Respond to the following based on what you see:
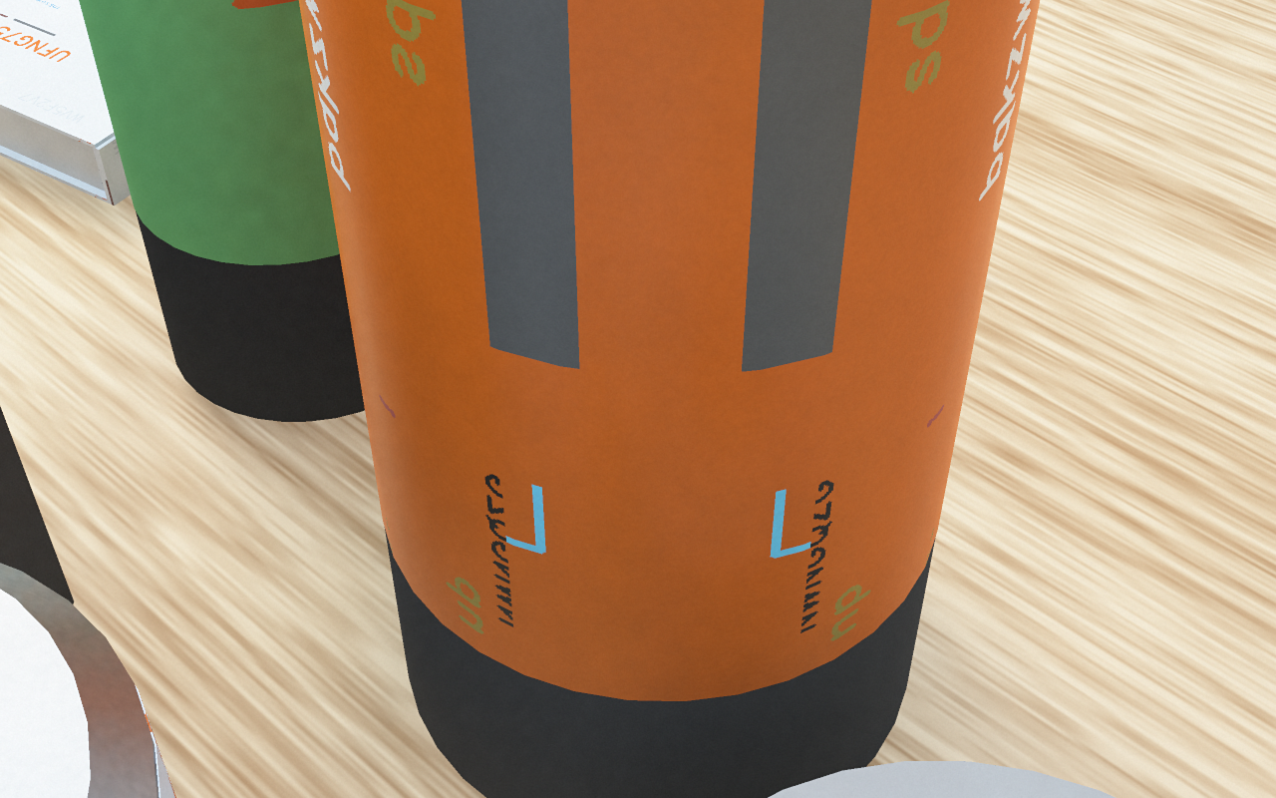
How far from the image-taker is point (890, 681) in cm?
25.1

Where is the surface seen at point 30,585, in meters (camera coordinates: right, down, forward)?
(-0.051, 0.016, 0.135)

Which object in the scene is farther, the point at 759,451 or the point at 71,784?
the point at 759,451

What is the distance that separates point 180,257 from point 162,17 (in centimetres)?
5.3

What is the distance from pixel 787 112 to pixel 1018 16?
3.3 cm

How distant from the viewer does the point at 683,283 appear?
171 millimetres

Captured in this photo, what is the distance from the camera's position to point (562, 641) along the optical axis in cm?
21.7

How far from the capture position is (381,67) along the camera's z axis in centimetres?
16.7

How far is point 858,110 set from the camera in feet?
0.528

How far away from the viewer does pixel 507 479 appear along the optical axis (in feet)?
0.651

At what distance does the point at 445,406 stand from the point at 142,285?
0.584 ft

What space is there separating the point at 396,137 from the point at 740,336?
0.142ft

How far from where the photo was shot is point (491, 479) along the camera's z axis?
20.0 centimetres

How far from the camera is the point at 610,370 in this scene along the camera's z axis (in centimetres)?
18.1

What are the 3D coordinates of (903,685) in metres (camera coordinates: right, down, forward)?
(0.044, 0.047, 0.264)

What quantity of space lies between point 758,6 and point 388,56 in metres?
0.040

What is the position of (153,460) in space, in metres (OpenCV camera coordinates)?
(-0.094, 0.012, 0.312)

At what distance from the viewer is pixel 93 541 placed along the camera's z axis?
29.7 centimetres

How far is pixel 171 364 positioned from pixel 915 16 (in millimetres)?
217

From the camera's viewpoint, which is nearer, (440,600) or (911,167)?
(911,167)

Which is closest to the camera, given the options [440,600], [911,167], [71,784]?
[71,784]

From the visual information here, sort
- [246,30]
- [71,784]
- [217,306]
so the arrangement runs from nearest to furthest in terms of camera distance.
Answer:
1. [71,784]
2. [246,30]
3. [217,306]
